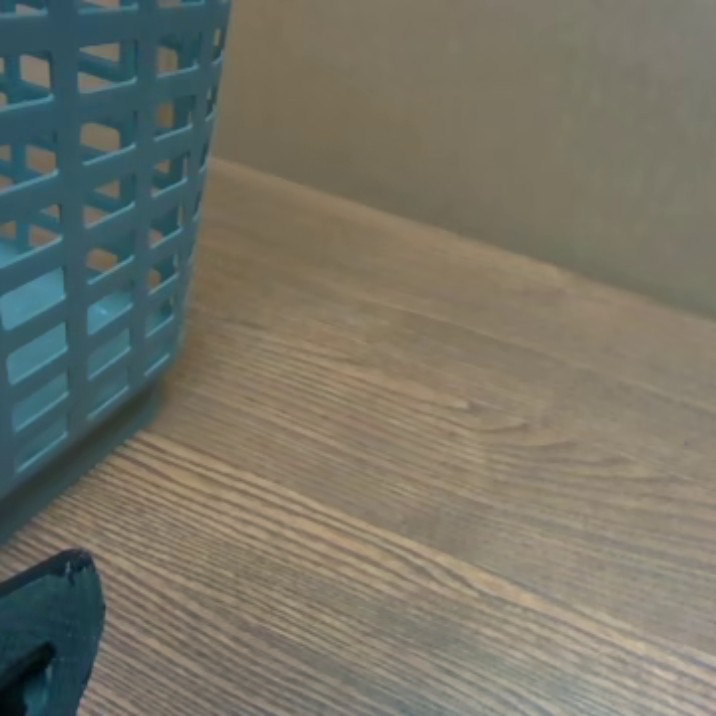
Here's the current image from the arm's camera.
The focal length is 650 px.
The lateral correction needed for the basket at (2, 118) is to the left.
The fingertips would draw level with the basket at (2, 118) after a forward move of 112 mm.
